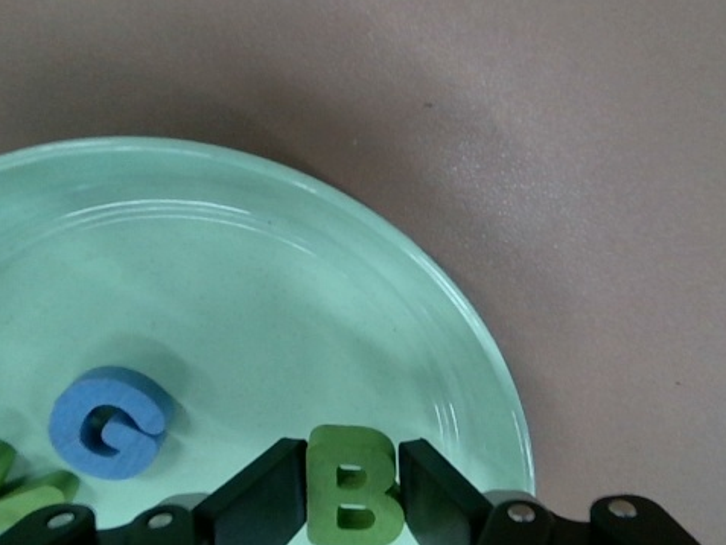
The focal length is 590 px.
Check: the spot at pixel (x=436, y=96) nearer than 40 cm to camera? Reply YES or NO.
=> YES
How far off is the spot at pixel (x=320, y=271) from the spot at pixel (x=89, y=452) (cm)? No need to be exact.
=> Around 8 cm
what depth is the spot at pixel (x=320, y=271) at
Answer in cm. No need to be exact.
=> Around 16 cm
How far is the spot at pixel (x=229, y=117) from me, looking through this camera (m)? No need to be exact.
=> Around 0.16 m
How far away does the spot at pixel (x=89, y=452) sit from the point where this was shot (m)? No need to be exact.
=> Around 0.17 m
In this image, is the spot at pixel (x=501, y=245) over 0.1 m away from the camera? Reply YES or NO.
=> YES
